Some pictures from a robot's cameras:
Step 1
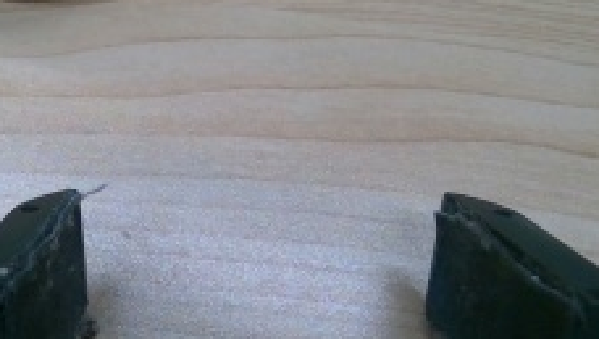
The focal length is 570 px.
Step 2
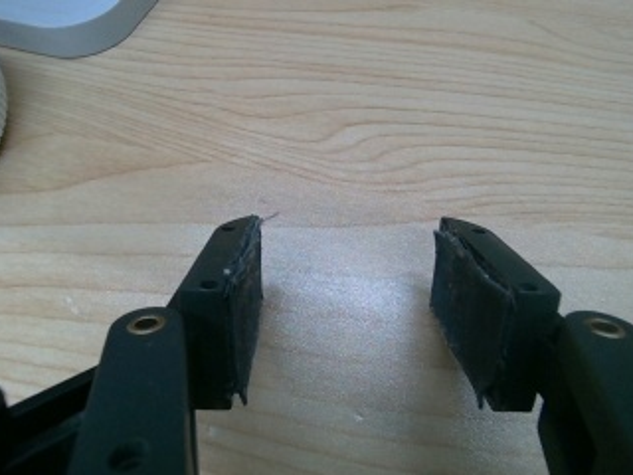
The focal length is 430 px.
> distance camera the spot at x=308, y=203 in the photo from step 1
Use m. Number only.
0.118
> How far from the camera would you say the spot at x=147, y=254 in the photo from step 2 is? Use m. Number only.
0.117
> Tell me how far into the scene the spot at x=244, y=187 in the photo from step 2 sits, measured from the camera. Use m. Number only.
0.128
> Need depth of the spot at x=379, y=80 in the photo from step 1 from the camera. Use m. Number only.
0.139
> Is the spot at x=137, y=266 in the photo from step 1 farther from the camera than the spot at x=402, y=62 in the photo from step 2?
No.
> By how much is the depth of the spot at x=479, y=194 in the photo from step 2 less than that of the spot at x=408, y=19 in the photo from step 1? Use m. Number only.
0.026
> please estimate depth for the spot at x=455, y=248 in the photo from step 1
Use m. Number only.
0.089
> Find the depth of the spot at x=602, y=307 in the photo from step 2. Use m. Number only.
0.108
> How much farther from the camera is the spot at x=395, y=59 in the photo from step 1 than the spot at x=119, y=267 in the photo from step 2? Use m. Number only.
0.029
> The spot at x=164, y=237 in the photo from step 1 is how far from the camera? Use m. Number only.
0.109
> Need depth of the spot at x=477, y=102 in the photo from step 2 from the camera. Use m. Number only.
0.145
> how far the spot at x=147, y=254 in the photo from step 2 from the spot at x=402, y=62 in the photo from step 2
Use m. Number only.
0.110
